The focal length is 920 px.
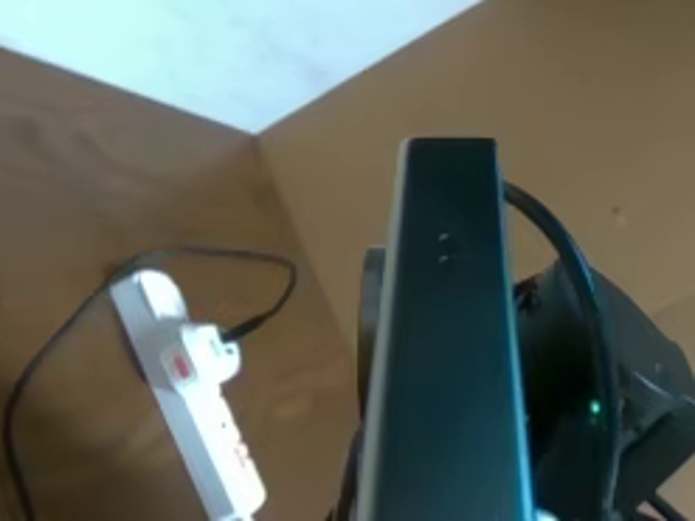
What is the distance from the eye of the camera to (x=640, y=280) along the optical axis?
992 mm

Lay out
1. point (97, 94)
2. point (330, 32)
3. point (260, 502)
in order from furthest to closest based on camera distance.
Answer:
point (330, 32), point (97, 94), point (260, 502)

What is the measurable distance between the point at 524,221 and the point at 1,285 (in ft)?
1.964

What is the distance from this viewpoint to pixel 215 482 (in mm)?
705

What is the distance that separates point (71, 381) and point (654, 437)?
0.471 metres

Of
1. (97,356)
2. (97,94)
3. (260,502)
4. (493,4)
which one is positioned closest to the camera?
(97,356)

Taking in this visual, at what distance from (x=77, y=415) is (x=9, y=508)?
0.100m

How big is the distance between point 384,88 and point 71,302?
55.3 centimetres

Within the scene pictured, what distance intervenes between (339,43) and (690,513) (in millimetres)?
649

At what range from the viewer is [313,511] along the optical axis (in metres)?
0.865

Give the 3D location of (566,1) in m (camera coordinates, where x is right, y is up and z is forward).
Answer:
(0.252, 0.295, 1.036)

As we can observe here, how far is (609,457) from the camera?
25.4cm

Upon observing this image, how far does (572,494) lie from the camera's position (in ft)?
0.839

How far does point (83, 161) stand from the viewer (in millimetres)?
794

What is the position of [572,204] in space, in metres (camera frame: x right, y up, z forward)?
(0.258, 0.064, 1.024)

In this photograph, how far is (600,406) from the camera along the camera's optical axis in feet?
0.826

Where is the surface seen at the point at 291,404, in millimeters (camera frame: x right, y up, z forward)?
(-54, -145, 928)

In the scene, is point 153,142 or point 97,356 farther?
point 153,142

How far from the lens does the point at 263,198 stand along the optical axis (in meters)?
1.115

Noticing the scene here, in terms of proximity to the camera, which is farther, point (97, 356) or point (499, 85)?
point (499, 85)

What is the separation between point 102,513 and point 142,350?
150 millimetres

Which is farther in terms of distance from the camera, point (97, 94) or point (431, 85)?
point (431, 85)

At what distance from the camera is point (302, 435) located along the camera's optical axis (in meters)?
0.916
